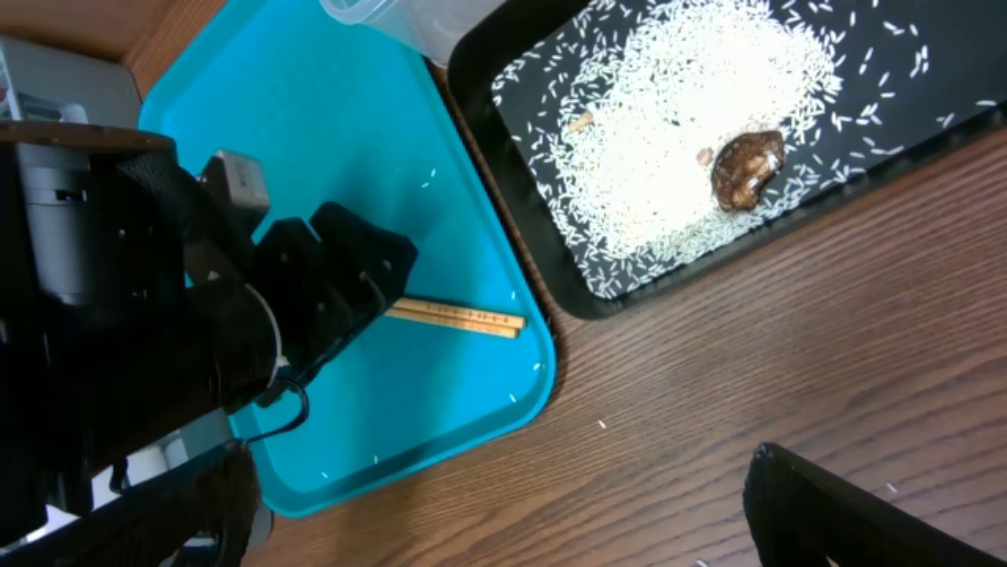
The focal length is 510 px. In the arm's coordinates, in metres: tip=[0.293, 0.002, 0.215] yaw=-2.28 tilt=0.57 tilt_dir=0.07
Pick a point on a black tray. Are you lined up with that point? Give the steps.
Black tray: pixel (963, 29)
Where the gripper would land: (658, 330)
Offset right in the picture ~ 0.133 m
Offset up in the picture ~ 0.148 m
Picture right, in the arm's axes = (cos(yaw), sin(yaw)) = (cos(-2.28), sin(-2.28)) = (-0.651, -0.759)
Picture up, in the arm's axes = (-sin(yaw), cos(yaw)) = (0.759, -0.651)
Move = offset right * picture right + offset up * picture up = 0.133 * (-0.651, -0.759) + 0.148 * (0.759, -0.651) = (0.026, -0.197) m
Goal = tip + move = (0.293, 0.002) + (0.026, -0.197) = (0.319, -0.195) m
Length of the move = sqrt(0.026**2 + (-0.197)**2) = 0.199 m
Lined up (within 0.02 m)? 0.199 >= 0.02, so no
